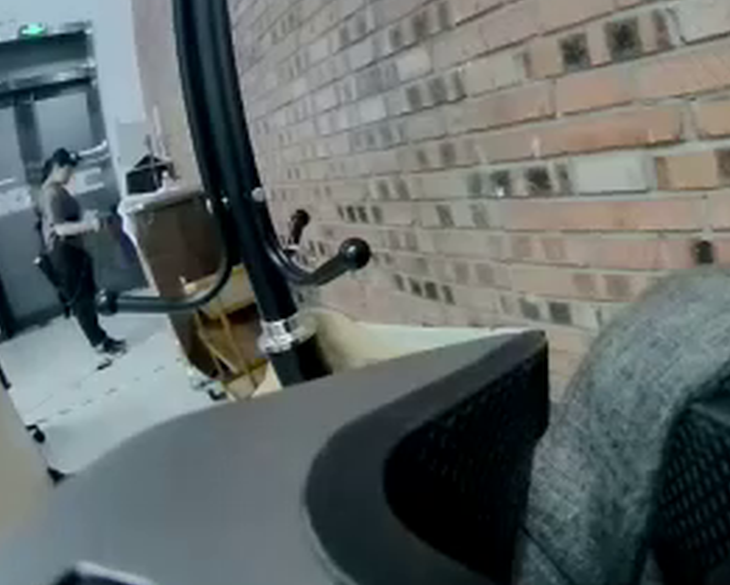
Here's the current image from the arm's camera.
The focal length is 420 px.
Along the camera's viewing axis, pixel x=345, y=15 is 827 millimeters out.
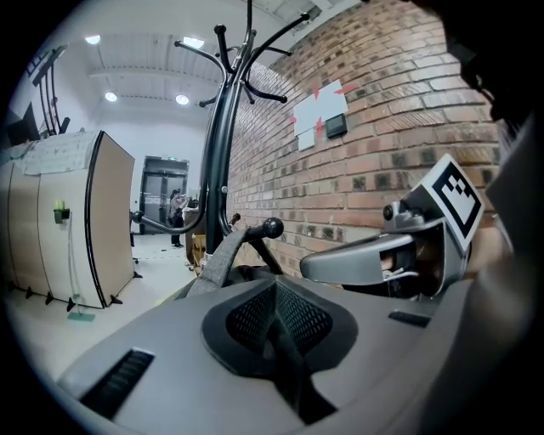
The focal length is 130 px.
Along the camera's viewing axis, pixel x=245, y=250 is 1019 millimeters out.
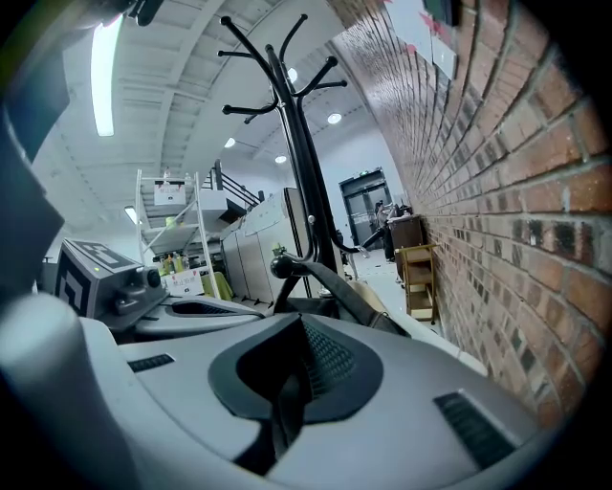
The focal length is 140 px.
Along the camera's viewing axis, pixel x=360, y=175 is 4365 millimeters out.
